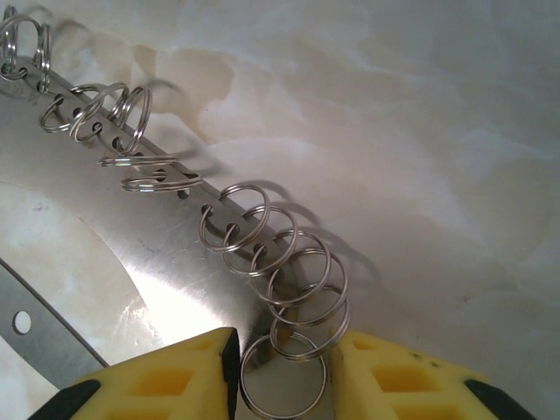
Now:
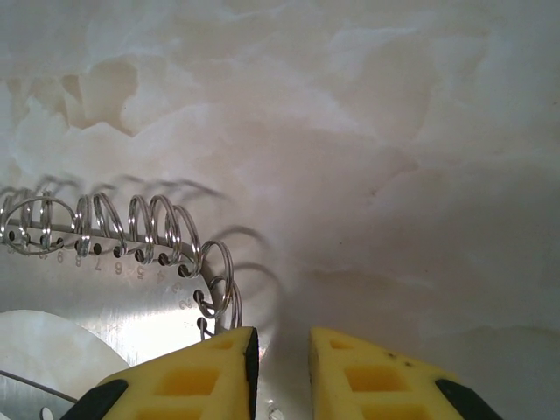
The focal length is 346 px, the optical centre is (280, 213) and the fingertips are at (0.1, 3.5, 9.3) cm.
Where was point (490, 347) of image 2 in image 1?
out of view
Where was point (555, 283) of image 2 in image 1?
out of view
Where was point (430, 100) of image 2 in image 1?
[548, 230]
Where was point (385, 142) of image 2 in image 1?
[491, 254]
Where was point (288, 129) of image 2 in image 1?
[394, 204]
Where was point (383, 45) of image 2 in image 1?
[518, 160]
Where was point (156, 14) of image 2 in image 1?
[274, 24]
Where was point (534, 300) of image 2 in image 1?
out of view
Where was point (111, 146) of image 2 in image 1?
[177, 145]
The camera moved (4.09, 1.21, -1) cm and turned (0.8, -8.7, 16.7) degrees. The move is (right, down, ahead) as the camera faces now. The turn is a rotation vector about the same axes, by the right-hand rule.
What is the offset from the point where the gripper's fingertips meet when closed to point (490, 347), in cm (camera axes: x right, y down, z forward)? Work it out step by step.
Same point in image 1: out of view, so can't triangulate
Estimated depth ≈ 7.9 cm
Right of the camera = (x - centre x) * depth / focal length = (490 - 280) * 7.9 / 346 = 4.8 cm
Down from the camera = (y - centre y) * depth / focal length = (347 - 213) * 7.9 / 346 = 3.1 cm
From the fingertips = (right, down, depth) - fingertips = (4.8, 3.1, 7.9) - (0.1, 3.5, 9.3) = (4.7, -0.4, -1.4) cm
Is that point where the fingertips would close? maybe
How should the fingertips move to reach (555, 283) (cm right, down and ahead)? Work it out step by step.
Same point in image 1: out of view, so can't triangulate
Estimated depth ≈ 7.4 cm
Right of the camera = (x - centre x) * depth / focal length = (555 - 280) * 7.4 / 346 = 5.9 cm
Down from the camera = (y - centre y) * depth / focal length = (283 - 213) * 7.4 / 346 = 1.5 cm
From the fingertips = (right, down, depth) - fingertips = (5.9, 1.5, 7.4) - (0.1, 3.5, 9.3) = (5.8, -2.0, -1.9) cm
Is that point where the fingertips would close? no
